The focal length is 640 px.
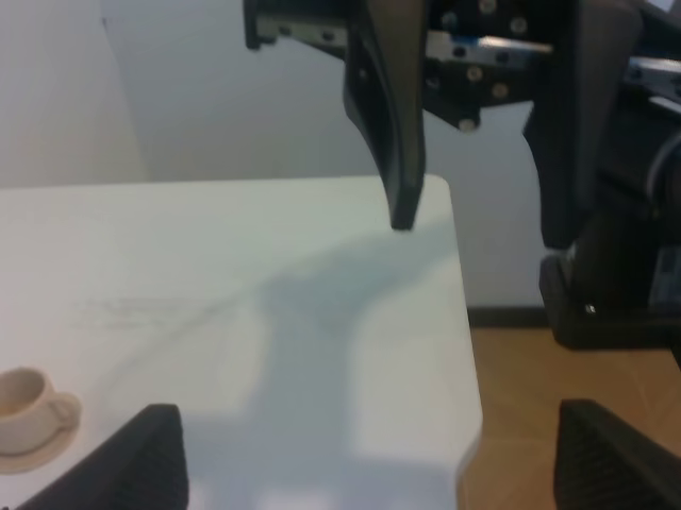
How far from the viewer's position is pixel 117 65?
42.25 inches

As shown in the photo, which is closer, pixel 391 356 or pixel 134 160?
pixel 391 356

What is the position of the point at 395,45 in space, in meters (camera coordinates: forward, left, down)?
(0.163, -0.012, -0.054)

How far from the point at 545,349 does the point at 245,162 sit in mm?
866

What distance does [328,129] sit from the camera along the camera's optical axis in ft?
3.775

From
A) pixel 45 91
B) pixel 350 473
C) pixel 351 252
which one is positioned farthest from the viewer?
pixel 45 91

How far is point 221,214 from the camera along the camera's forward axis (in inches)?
24.50

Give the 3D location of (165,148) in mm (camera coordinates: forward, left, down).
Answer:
(1174, 327, -199)

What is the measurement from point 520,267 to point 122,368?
1090mm

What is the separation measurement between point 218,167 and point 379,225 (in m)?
0.672

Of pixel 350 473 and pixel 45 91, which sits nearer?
pixel 350 473

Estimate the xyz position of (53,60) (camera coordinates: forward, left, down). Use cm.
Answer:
(91.0, 40.8, -27.7)

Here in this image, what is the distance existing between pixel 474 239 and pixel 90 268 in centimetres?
93.7

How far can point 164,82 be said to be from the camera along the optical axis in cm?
108.7

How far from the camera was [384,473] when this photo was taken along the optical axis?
1.346 feet

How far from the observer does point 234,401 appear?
0.455 m

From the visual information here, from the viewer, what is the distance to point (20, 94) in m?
0.847

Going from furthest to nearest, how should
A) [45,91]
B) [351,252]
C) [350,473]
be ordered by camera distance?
[45,91]
[351,252]
[350,473]

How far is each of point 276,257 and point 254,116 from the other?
0.620 metres

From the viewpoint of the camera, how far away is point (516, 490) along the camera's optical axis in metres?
1.295

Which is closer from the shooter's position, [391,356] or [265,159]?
[391,356]

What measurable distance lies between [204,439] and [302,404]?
0.069 meters

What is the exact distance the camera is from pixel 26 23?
844mm
